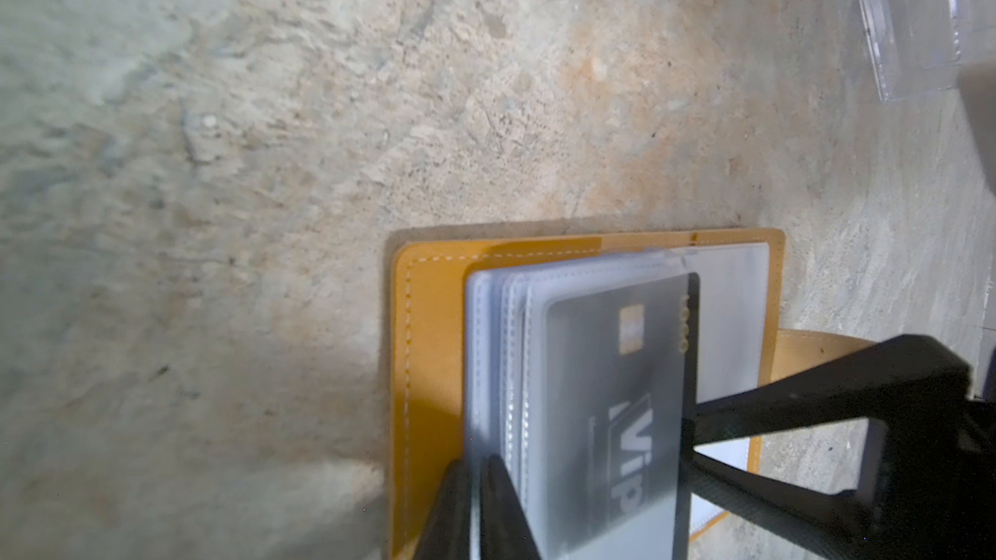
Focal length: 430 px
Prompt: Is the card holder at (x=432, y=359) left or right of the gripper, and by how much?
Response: 0.9 cm to the left

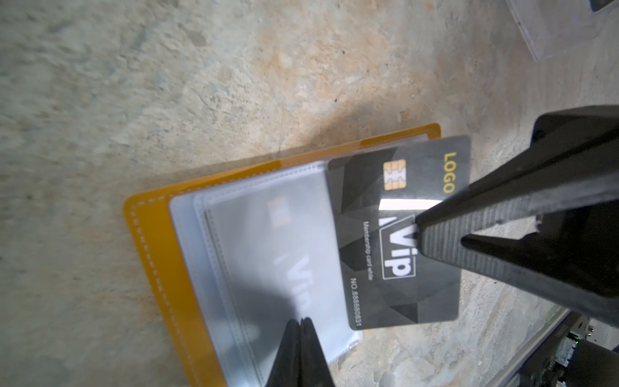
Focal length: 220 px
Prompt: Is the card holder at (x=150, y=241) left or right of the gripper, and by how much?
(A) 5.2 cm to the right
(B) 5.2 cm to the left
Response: (B) 5.2 cm to the left

